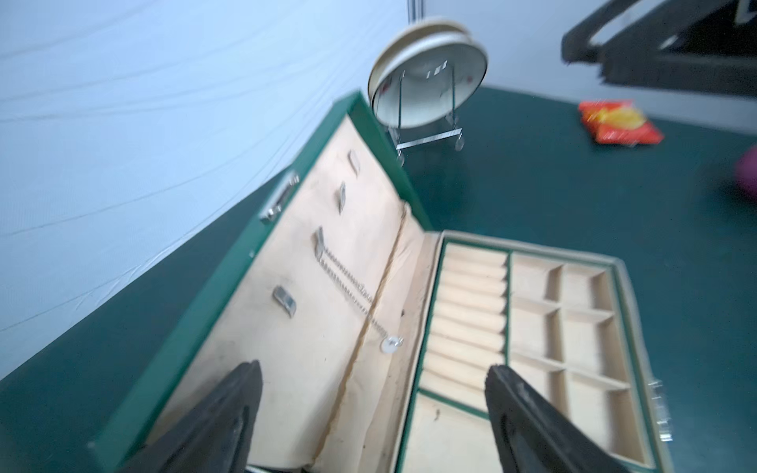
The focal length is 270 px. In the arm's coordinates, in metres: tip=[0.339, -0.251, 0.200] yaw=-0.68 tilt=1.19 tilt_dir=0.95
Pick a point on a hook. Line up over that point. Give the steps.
Hook: at (321, 242)
Where the gripper would land: (405, 430)
Error right in the image: about -0.038 m
Error up in the image: about 0.082 m
Image right, in the arm's axes = (cos(yaw), sin(yaw)) = (cos(-0.68), sin(-0.68)) = (0.778, -0.629)
Image up, in the arm's axes = (-sin(yaw), cos(yaw)) = (0.629, 0.778)
Move = error right * image right + error up * image up = -0.038 * (0.778, -0.629) + 0.082 * (0.629, 0.778) = (0.022, 0.088) m
New position = tip + move = (0.339, -0.251) + (0.022, 0.088) = (0.361, -0.163) m
Distance to move = sqrt(0.022^2 + 0.088^2) = 0.091 m
Lined up to begin with (within 0.02 m)? 0.091 >= 0.02, so no
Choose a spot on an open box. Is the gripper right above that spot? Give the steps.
Open box: at (532, 332)
Where the gripper would land: (405, 430)
Error right in the image: about 0.125 m
Error up in the image: about 0.071 m
Image right, in the arm's axes = (cos(yaw), sin(yaw)) = (cos(-0.68), sin(-0.68)) = (0.778, -0.629)
Image up, in the arm's axes = (-sin(yaw), cos(yaw)) = (0.629, 0.778)
Move = error right * image right + error up * image up = 0.125 * (0.778, -0.629) + 0.071 * (0.629, 0.778) = (0.142, -0.023) m
New position = tip + move = (0.339, -0.251) + (0.142, -0.023) = (0.481, -0.274) m
Distance to move = sqrt(0.142^2 + (-0.023)^2) = 0.144 m
Lined up (within 0.02 m)? 0.144 >= 0.02, so no
